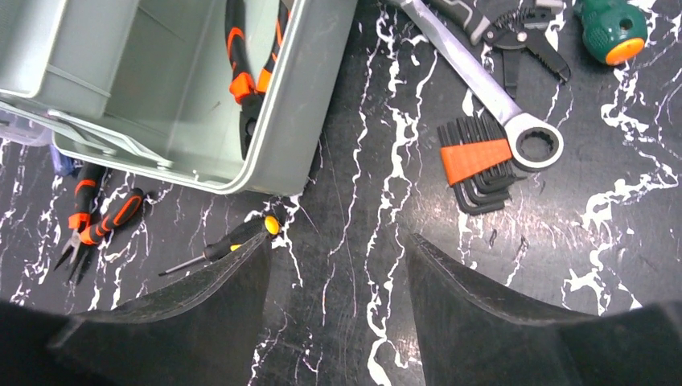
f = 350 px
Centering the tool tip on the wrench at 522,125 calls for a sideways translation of 5.6 in right.
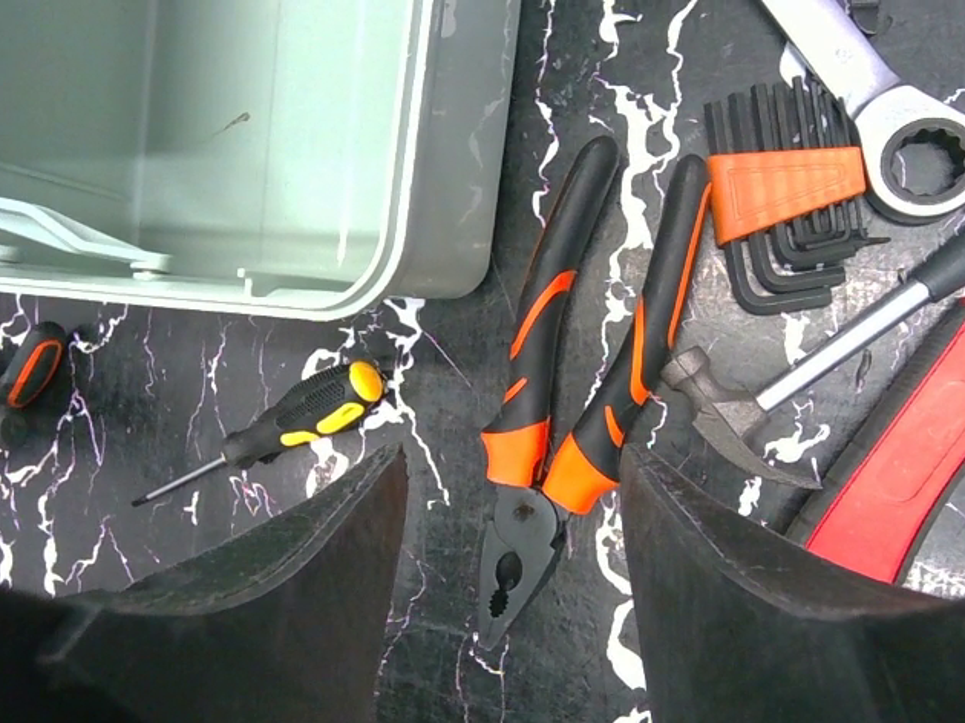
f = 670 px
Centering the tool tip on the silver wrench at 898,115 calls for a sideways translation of 5.1 in right.
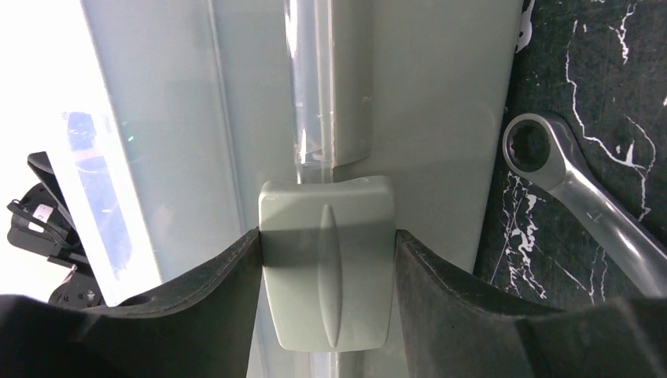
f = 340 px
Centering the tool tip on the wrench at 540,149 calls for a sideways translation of 4.0 in right.
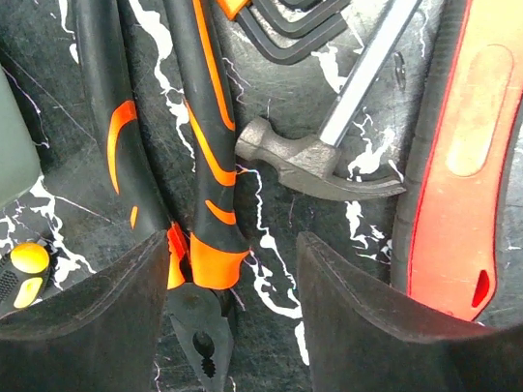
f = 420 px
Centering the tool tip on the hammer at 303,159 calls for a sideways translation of 1.1 in right.
